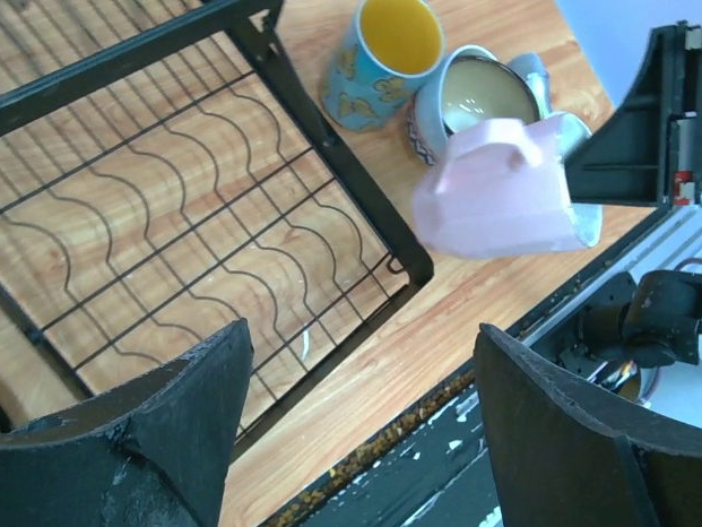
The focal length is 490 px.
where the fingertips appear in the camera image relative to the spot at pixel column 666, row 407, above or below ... above
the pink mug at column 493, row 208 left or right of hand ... right
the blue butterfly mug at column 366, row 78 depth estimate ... 0.423 m
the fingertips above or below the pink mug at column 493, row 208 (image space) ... below
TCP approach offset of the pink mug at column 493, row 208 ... 0.137 m
